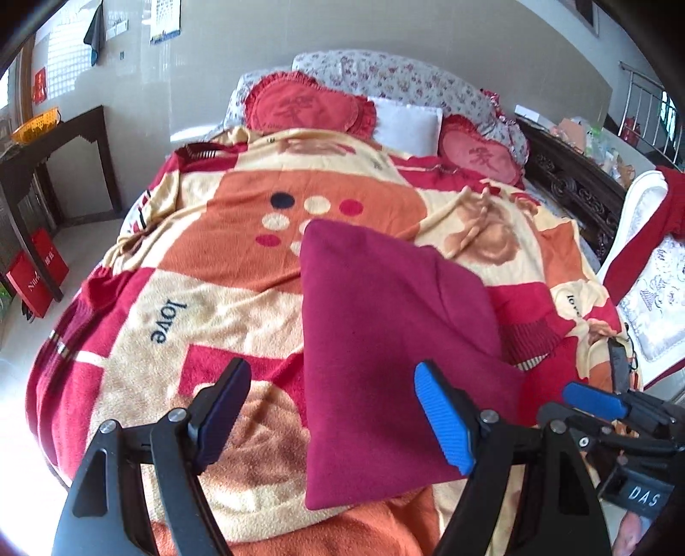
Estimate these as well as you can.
| depth to pixel (164,140) | 107.1 cm |
| pixel of the patterned blanket | (213,299) |
| folded maroon garment (x, y) | (385,342) |
| the white pillow @ (407,122) ↔ pixel (121,209) distance | 181.0 cm |
| less depth (pixel (359,112) vs pixel (205,248)) | pixel (205,248) |
